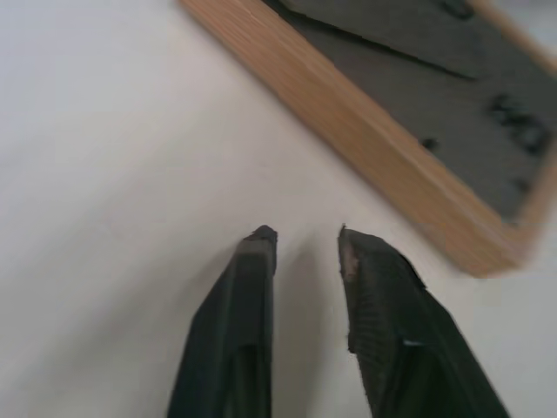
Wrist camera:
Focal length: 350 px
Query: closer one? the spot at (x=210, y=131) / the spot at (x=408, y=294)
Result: The spot at (x=408, y=294).
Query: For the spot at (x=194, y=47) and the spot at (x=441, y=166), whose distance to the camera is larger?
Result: The spot at (x=194, y=47).
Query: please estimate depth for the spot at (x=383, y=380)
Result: About 65 millimetres.
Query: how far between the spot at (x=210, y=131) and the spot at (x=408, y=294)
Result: About 88 millimetres.
